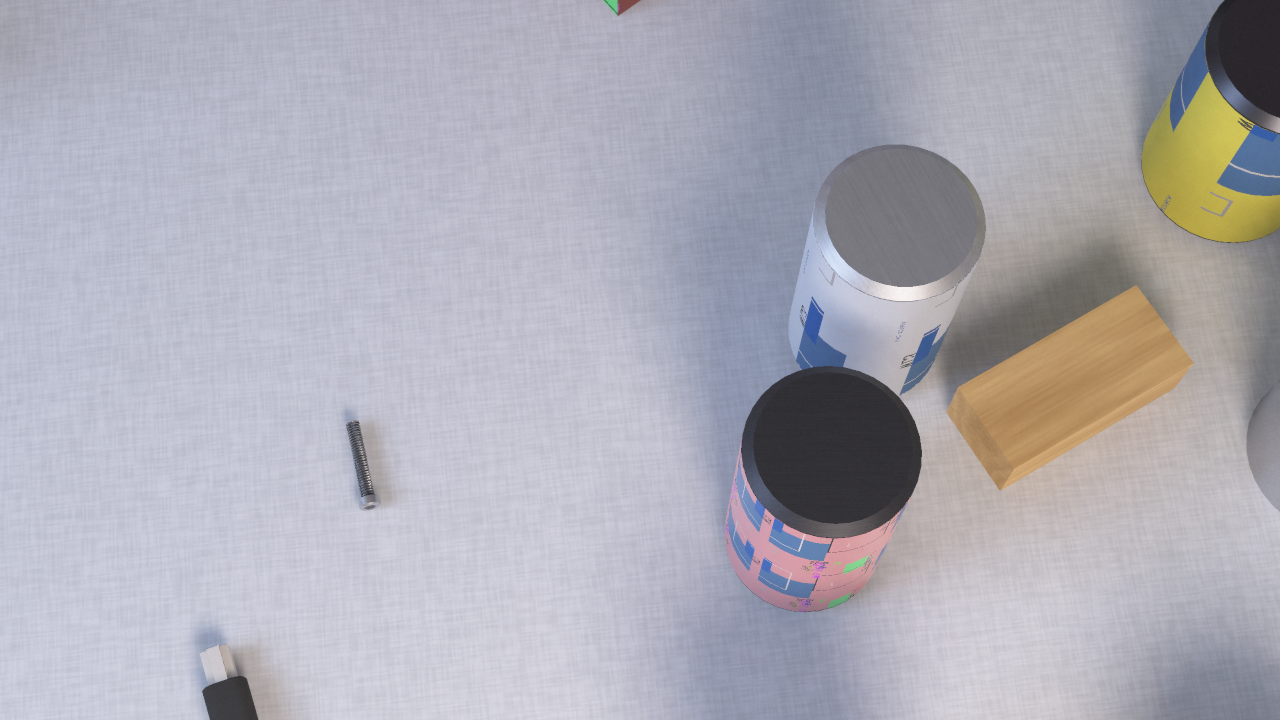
How far is the can at x=885, y=264 from me, looking through this camera?
73.2 centimeters
depth from camera for the block at x=1068, y=387
81.2 centimeters
How much distance separates the camera from the bolt at x=362, y=468?
82.1 centimeters
